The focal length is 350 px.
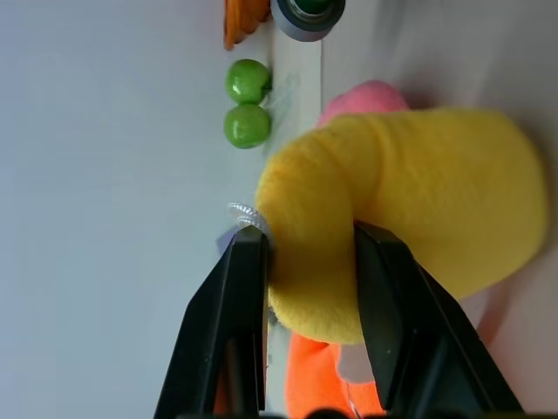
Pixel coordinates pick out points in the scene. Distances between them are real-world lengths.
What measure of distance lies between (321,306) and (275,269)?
1.7 cm

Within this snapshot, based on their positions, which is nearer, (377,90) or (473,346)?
(473,346)

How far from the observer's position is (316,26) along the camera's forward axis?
0.173 m

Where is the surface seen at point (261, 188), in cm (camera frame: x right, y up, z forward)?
(-0.5, 0.6, 9.9)

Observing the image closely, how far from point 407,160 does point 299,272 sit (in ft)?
0.156

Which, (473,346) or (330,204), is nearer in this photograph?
(473,346)

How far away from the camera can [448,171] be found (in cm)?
10.5

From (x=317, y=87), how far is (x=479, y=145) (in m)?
0.243

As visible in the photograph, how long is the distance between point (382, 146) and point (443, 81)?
0.250 feet

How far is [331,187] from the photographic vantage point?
9.3cm

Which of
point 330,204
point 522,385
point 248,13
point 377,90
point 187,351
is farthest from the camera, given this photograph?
point 248,13

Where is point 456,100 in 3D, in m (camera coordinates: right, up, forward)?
(0.074, 0.046, 0.143)

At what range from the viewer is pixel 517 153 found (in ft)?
0.363

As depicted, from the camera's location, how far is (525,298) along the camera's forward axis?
11.2cm

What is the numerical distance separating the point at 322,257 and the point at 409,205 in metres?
0.032

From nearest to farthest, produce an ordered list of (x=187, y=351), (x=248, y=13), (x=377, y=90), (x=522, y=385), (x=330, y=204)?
(x=187, y=351) → (x=330, y=204) → (x=522, y=385) → (x=377, y=90) → (x=248, y=13)

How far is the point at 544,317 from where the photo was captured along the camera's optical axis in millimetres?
107

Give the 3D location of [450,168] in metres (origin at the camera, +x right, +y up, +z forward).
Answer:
(0.052, 0.013, 0.105)

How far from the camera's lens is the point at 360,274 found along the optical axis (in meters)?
0.092

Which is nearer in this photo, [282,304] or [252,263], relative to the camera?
[252,263]

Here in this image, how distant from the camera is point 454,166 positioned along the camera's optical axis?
0.345 feet

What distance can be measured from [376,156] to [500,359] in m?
0.090

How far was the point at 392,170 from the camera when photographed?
0.102 meters
